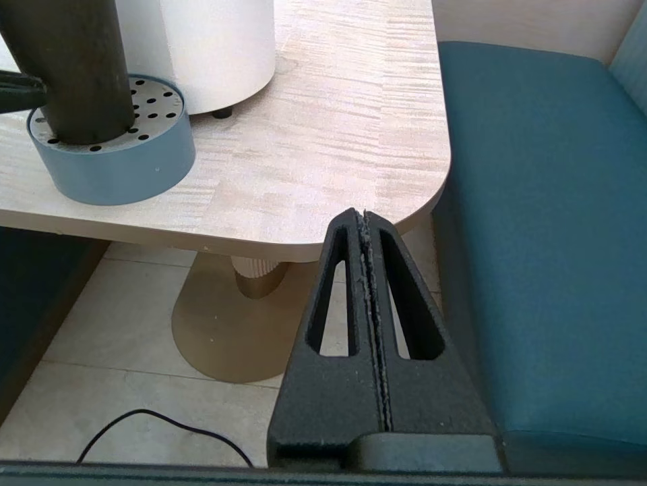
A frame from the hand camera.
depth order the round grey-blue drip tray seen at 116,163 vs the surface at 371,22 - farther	The surface at 371,22.
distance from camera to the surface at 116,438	0.842 meters.
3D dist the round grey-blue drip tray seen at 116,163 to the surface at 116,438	0.741 meters.
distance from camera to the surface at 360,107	0.432 meters.
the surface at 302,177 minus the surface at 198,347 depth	-0.617 meters.
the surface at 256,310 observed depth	1.042 meters.
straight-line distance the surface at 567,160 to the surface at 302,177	0.675 meters.
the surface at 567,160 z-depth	0.821 meters.
